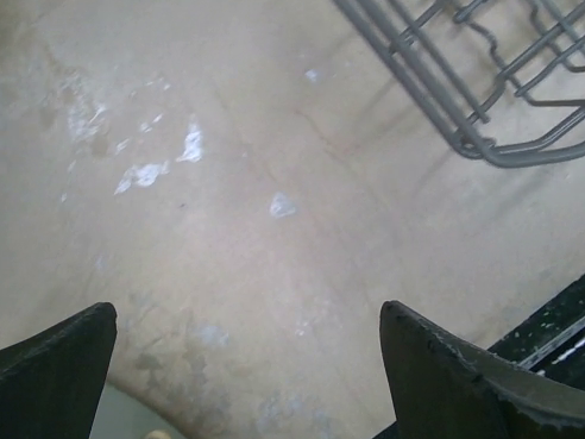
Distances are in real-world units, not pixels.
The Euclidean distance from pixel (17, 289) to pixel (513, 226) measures 349 millimetres.
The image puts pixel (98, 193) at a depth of 306 millimetres.
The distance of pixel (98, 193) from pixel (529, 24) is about 291 millimetres.
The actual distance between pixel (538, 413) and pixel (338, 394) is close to 299 millimetres.
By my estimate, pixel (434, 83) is 293 millimetres from the camera.
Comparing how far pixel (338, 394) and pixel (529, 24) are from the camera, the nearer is pixel (529, 24).
